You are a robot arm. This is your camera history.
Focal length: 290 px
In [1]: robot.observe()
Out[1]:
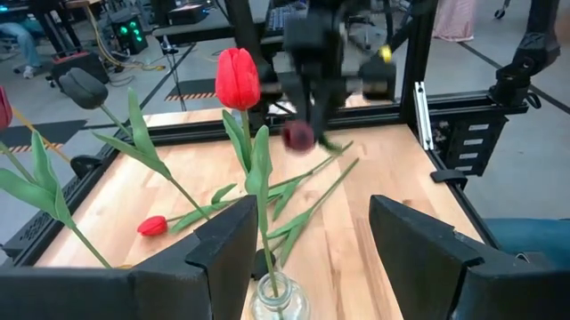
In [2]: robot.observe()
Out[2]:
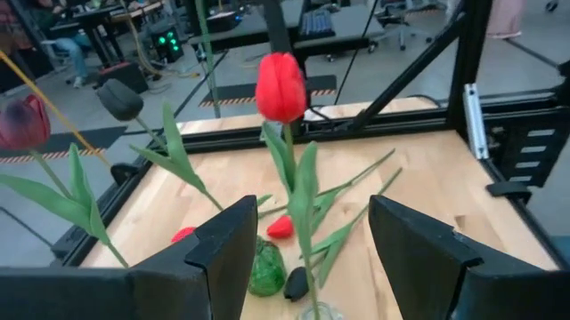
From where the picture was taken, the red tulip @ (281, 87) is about 19 cm away.
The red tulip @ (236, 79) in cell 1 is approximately 3 cm in width.
